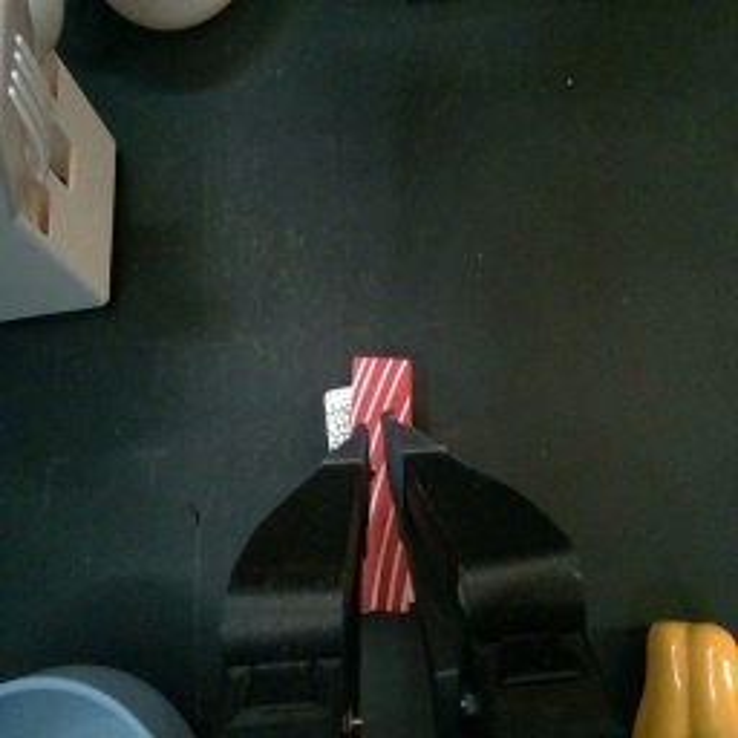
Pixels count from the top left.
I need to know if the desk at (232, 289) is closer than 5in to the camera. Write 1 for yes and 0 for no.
0

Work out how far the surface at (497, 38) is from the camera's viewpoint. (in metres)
0.239m

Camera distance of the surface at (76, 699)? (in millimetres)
154mm

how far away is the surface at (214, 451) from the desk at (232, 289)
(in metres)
0.058m

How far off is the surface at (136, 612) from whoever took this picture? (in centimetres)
19.1cm

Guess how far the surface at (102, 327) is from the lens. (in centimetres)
21.5cm

